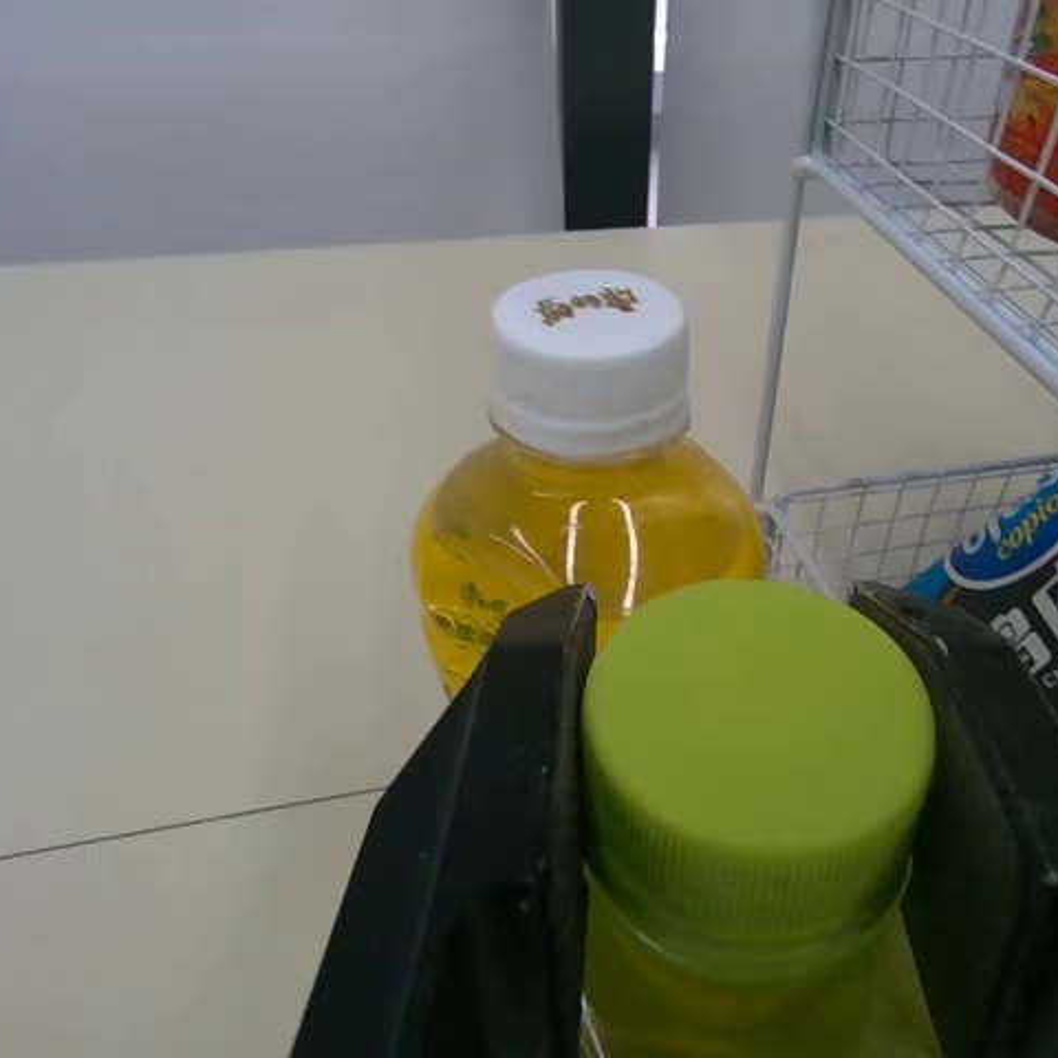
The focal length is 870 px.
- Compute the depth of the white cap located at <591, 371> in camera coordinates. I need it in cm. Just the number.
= 12
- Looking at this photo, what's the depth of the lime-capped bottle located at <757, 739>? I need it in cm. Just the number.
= 7
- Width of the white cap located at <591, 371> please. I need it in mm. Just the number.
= 27
